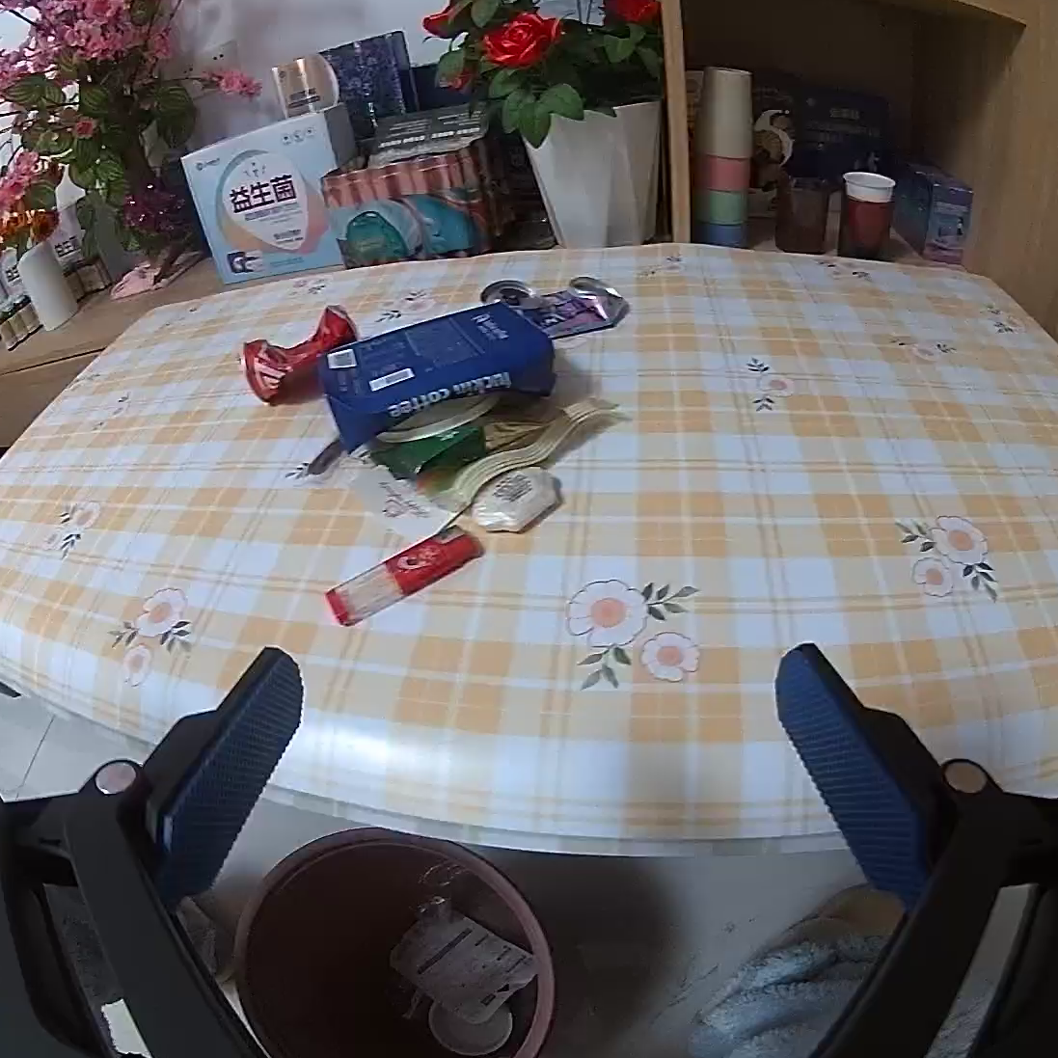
the crushed red can z-depth (millimeters) = 440
object width the white round packet (millimeters) = 34
3D dist the red-and-white wrapper at pixel (403,578) to the crushed red can at pixel (295,356) (millimeters) = 239
measured distance the brown bin at pixel (393,966) to the checked tablecloth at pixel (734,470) (millimeters) = 617
physical length of the white round packet (millimeters) = 52
range the white round packet at pixel (514,501) to the blue coffee box at pixel (442,373) (millimeters) = 96
